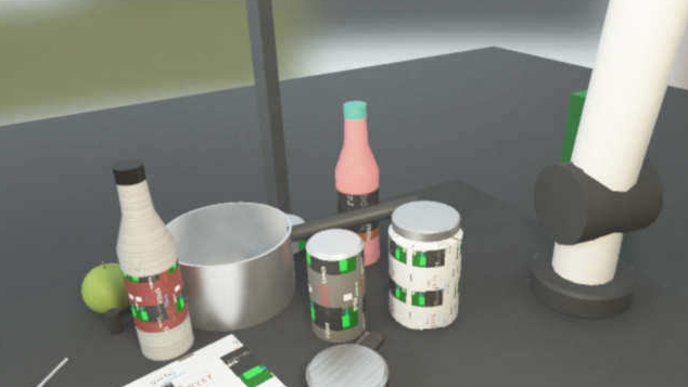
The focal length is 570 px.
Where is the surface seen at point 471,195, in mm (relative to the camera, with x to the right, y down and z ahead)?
(228, 4, 1023)

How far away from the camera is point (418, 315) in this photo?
2.203 ft

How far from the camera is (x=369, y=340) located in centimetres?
66.0

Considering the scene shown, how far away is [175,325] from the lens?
64.8 centimetres

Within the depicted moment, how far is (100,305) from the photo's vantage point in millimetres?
714

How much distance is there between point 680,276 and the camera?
2.280 m

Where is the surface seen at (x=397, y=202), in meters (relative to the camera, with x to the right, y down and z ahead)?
(0.069, 0.012, 0.737)

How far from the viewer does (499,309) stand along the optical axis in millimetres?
719

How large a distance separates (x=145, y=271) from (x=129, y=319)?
161 millimetres

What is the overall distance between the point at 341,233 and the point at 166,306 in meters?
0.210

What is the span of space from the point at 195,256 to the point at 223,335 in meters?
0.158

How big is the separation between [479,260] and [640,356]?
0.827ft

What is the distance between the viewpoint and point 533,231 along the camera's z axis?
89.7cm

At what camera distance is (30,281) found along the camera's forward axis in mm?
2447

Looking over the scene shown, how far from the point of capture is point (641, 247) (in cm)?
249.5

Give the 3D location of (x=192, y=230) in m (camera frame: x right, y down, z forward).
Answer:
(-0.210, 0.052, 0.799)
